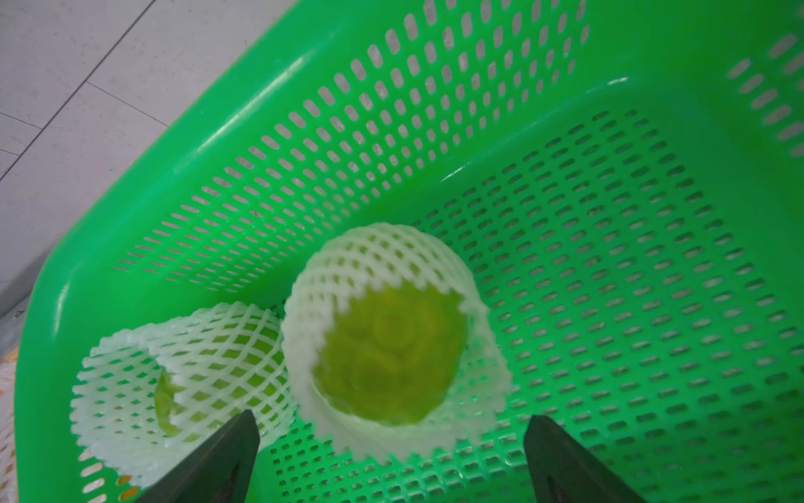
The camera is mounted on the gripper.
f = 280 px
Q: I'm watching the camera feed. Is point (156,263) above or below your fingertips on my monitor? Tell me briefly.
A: Point (156,263) appears above the fingertips in the image.
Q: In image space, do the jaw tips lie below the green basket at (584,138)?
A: Yes.
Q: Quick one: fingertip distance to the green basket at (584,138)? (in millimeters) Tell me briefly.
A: 153 mm from the fingertips.
